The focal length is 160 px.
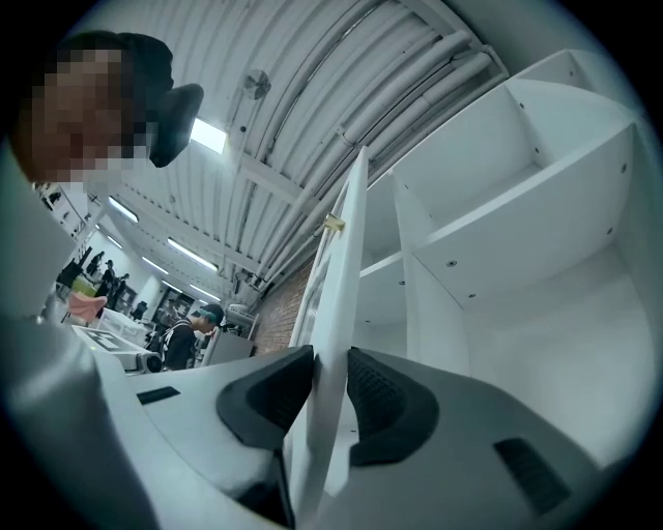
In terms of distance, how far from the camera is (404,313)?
359 mm

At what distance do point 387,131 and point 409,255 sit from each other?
0.976 meters

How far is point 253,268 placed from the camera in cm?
288.0

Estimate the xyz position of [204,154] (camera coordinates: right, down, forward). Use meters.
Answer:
(-1.469, -1.318, 1.261)

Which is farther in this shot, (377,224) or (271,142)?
(271,142)

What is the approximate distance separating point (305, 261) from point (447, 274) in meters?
1.783

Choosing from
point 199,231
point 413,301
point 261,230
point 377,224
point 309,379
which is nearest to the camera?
point 309,379

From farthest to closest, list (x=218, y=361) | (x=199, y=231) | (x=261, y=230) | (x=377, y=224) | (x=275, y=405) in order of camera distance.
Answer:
(x=199, y=231), (x=261, y=230), (x=218, y=361), (x=377, y=224), (x=275, y=405)

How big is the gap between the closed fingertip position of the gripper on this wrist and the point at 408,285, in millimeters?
125

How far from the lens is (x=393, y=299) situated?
0.316m

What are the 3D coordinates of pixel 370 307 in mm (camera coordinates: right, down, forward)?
(94, 97, 373)

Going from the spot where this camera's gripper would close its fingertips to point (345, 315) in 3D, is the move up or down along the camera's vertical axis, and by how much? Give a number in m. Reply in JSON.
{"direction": "up", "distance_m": 0.019}

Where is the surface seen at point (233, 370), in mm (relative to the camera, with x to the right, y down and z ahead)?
(-48, 49, 61)

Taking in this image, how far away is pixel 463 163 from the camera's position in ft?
0.979

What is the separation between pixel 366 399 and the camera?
7.8 cm

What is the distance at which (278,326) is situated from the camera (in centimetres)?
159.6

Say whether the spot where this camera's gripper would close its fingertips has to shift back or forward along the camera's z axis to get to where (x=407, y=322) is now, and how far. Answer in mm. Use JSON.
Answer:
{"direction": "forward", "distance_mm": 44}

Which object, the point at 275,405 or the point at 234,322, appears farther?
the point at 234,322

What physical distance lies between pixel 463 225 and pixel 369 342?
0.411 metres

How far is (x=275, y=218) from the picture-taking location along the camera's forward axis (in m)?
1.974

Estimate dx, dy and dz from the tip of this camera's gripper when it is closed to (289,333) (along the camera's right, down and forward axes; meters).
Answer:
(-0.349, 0.493, 1.125)

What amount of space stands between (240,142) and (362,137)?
109.7 cm

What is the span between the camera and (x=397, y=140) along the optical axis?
762 millimetres

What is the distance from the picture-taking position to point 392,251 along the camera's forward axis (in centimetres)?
58.0

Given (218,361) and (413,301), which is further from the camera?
(218,361)

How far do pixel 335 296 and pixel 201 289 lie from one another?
5.900 meters

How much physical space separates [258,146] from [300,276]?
4.749 ft
